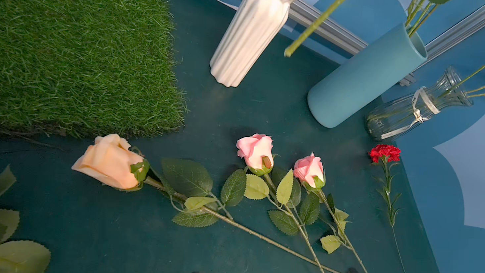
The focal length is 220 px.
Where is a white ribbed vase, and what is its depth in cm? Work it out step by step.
Pixel: (256, 20)
Edge pixels: (236, 11), (275, 35)
Size in pixels = sqrt((275 - 236)^2 + (35 - 11)^2) = 46 px
True size: about 5.5 cm
Distance from the camera = focal length * true size / size in pixels = 220 * 5.5 / 46 = 26.3 cm
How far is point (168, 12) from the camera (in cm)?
33.9
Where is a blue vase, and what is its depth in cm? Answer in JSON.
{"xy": [366, 76], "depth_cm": 38.7}
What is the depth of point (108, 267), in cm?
21.3
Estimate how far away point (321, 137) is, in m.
0.470
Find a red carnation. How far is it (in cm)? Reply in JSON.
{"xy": [385, 152], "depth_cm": 53.4}
